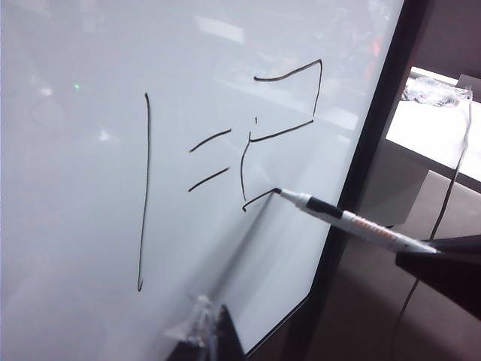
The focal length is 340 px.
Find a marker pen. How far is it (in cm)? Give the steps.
Location: (393, 241)
Edge pixels: (273, 190), (420, 252)
Apparent span = sqrt((420 - 273)**2 + (252 - 190)**2) = 160 px
Actual span ~ 12.0 cm
Depth = focal length * actual span / apparent span = 340 * 12.0 / 160 = 25.5 cm
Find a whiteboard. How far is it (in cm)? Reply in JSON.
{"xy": [83, 60], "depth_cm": 13.0}
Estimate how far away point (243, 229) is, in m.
0.280
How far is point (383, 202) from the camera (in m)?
1.628
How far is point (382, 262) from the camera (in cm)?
156.6
